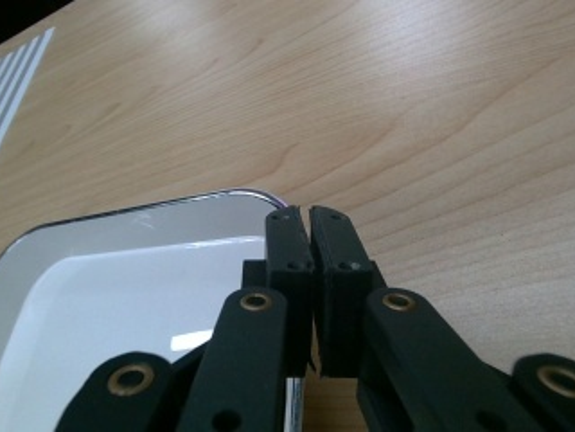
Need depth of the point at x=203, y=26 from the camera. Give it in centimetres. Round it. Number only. 29
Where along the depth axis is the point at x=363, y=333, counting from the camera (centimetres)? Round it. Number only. 7
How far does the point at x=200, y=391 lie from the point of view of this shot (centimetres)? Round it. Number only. 5
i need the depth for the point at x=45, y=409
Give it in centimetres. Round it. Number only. 16
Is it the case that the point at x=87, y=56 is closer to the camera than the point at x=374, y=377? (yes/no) No.
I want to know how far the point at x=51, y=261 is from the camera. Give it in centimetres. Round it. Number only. 20
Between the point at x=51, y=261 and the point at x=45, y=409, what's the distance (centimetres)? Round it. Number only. 7
